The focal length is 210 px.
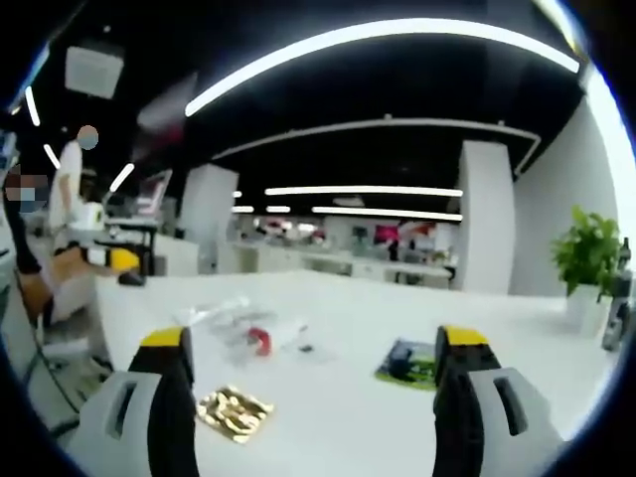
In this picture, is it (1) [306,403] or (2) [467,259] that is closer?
(1) [306,403]

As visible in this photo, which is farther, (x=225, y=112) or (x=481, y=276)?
(x=225, y=112)

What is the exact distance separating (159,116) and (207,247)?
4.110 m

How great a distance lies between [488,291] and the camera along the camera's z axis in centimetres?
197.5

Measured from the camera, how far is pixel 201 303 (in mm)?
448

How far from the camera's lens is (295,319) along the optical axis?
464 millimetres

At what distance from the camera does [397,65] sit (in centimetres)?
162.9

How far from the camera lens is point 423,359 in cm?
27.6

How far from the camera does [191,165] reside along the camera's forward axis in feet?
14.374

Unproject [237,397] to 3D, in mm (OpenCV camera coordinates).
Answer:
(-84, 172, 167)

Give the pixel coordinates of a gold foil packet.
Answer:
(233, 412)

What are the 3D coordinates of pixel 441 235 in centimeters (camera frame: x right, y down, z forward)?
(304.9, -7.1, 444.1)

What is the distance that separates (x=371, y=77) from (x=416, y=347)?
8.882ft

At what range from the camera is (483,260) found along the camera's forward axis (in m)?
2.058

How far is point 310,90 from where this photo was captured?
234.1 cm

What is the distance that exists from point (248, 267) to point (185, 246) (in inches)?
67.15

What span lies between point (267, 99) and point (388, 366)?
3.309 m
